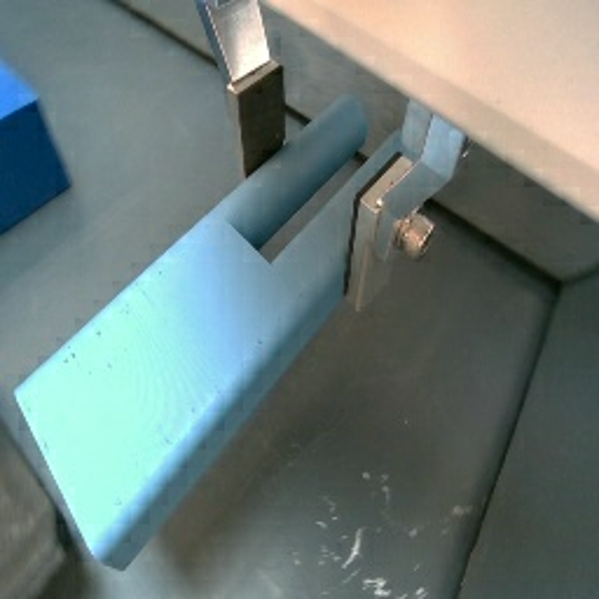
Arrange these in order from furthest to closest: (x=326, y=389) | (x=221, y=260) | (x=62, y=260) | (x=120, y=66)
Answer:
(x=120, y=66) > (x=62, y=260) > (x=326, y=389) > (x=221, y=260)

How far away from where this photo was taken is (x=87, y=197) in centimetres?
25.0

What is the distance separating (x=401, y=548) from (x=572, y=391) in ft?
0.333

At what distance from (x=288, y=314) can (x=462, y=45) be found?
0.071 meters

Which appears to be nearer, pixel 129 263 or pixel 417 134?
pixel 417 134

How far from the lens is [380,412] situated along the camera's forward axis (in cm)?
18.9

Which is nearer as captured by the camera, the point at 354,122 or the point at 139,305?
the point at 139,305

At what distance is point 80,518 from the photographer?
8.9cm

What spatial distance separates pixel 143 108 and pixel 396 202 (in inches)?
10.54

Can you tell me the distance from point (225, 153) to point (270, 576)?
8.60 inches

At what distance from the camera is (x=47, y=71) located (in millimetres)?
322

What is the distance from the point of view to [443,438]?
0.184 metres

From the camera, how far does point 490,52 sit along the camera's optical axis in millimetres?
61

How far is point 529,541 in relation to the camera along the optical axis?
143mm

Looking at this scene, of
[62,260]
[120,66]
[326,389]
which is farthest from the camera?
[120,66]

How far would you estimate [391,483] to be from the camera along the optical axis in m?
0.172

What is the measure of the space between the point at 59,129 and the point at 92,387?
250mm

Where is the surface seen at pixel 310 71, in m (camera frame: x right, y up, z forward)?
(0.014, 0.137, 0.291)

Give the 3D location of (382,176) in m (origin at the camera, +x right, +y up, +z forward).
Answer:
(0.028, 0.028, 0.111)

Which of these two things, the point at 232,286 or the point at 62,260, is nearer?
the point at 232,286

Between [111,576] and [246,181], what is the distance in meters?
0.134

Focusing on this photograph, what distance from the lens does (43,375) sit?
0.341 feet

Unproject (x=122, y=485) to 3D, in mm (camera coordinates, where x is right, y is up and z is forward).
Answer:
(-43, -35, 92)
